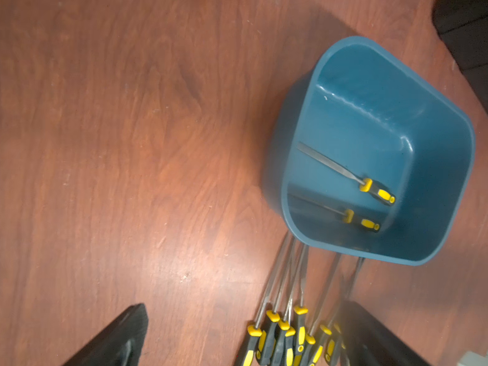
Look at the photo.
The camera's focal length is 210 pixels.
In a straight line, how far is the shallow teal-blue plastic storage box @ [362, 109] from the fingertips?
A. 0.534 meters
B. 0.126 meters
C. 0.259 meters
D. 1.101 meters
C. 0.259 meters
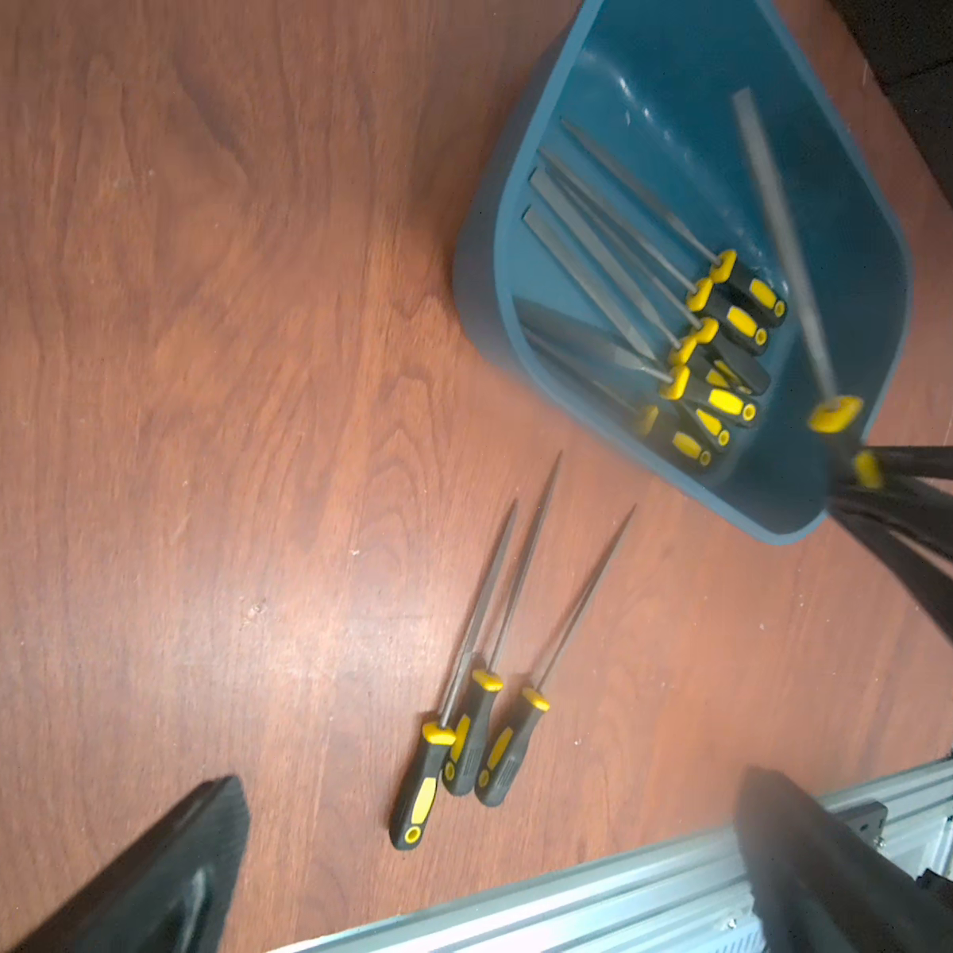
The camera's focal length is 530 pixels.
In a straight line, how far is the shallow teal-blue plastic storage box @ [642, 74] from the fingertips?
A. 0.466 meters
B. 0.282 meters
B. 0.282 meters
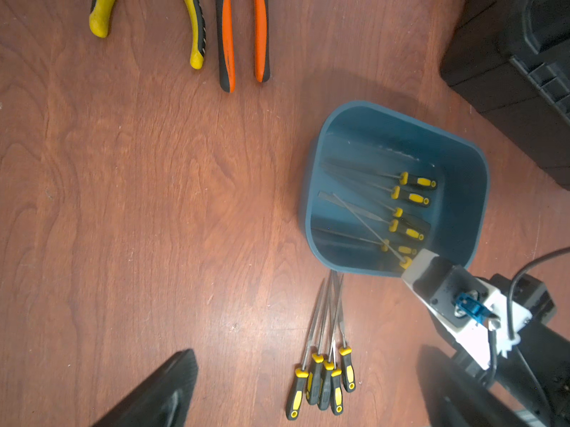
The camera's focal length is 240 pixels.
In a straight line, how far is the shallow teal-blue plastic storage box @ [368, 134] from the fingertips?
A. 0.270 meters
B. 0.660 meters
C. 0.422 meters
A. 0.270 meters
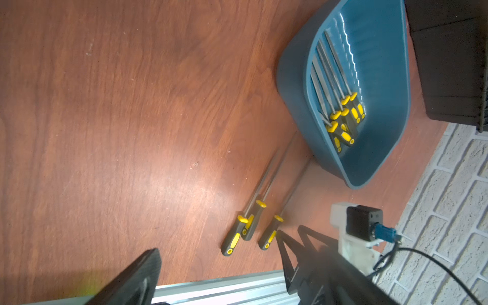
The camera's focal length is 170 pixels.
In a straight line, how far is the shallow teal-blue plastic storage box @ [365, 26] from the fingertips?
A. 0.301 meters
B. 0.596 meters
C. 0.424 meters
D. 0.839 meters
A. 0.301 meters
